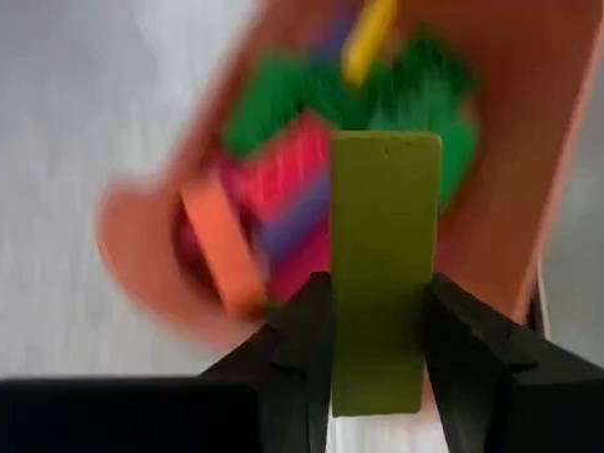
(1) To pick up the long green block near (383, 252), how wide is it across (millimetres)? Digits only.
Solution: 23
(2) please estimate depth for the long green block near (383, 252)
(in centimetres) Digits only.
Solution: 9.2
